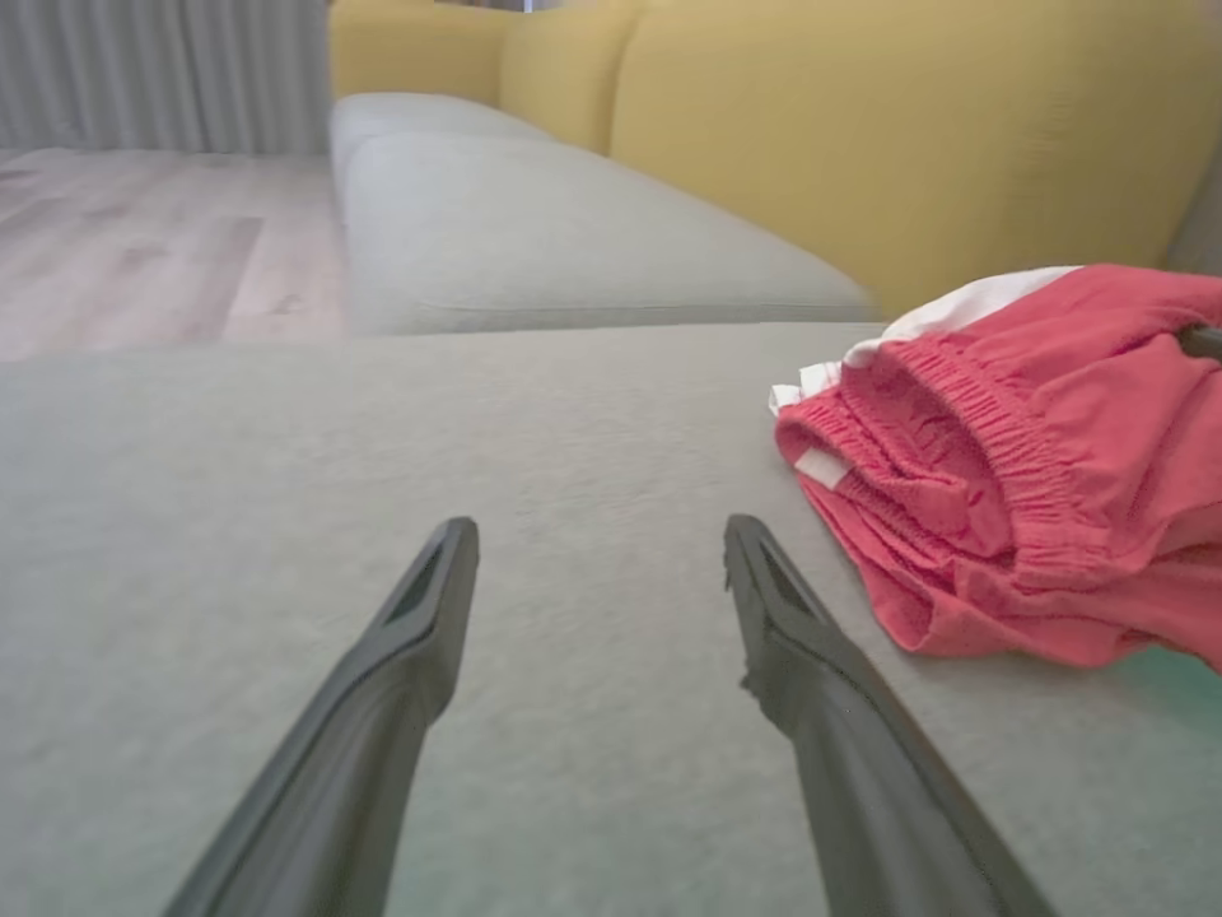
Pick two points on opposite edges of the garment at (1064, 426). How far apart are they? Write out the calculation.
Actual size ≈ 15.1 cm
Edges: (979, 280), (1199, 659)
Size in pixels = √((1199 - 979)² + (659 - 280)²) = 438 px
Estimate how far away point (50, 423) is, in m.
0.24
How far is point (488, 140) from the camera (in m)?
1.14
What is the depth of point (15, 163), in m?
2.31
